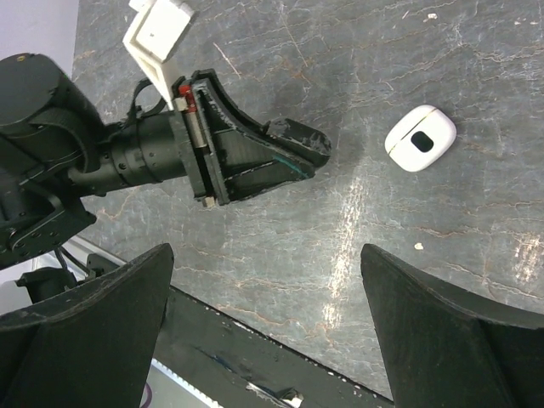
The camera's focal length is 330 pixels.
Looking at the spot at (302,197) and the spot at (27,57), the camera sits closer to the spot at (27,57).
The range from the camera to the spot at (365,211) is 12.7 inches.
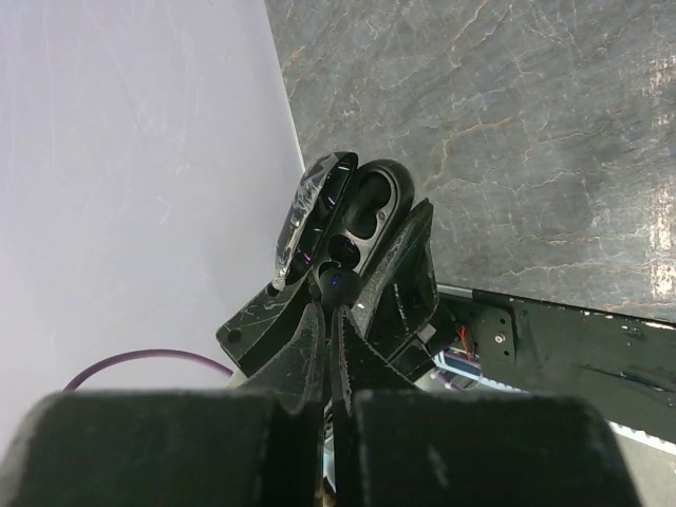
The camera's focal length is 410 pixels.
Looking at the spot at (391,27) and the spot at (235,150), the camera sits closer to the spot at (391,27).
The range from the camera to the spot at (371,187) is 6.3 inches.
